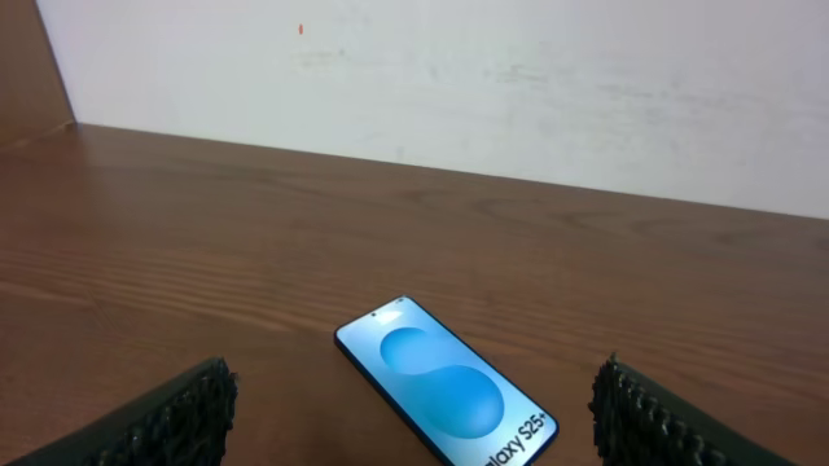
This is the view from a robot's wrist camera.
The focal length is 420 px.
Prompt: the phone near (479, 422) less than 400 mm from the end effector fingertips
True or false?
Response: true

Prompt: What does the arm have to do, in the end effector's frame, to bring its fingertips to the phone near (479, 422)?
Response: right 39 mm, down 150 mm and forward 113 mm

